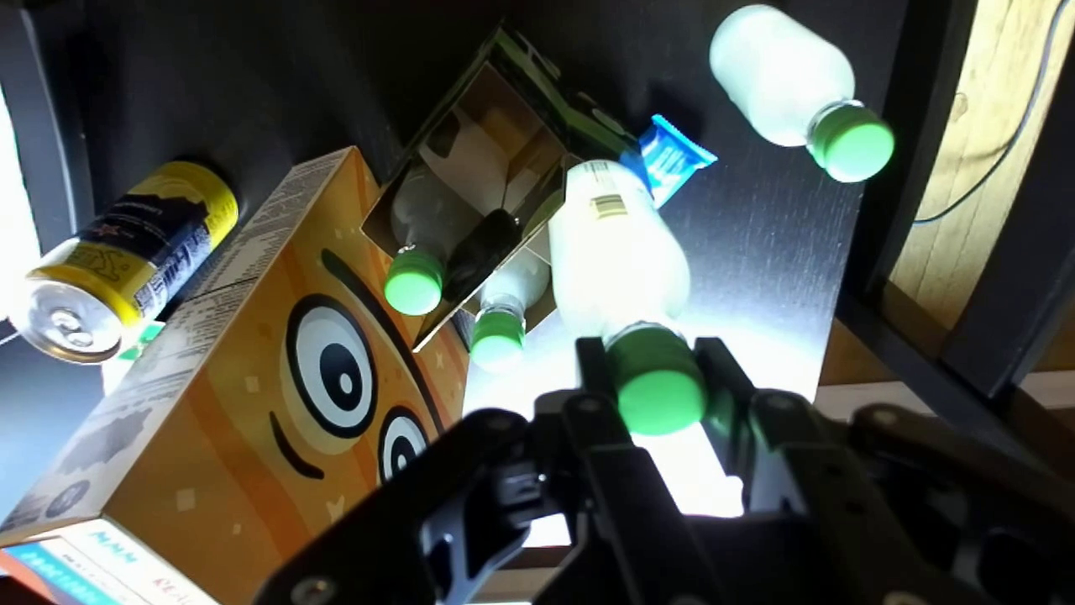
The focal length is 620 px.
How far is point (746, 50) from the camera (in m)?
0.317
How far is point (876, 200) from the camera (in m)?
0.464
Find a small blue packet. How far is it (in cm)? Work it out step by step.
Location: (673, 156)
Opposite edges: (644, 133), (685, 181)
Span in pixels = √((685 - 644)² + (181 - 133)²) = 63 px
Physical span ≈ 4.3 cm
Distance = focal length · physical span / span in pixels = 620 · 4.3 / 63 = 42.3 cm
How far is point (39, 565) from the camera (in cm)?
18.6
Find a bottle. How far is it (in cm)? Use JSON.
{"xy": [785, 76], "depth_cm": 27.8}
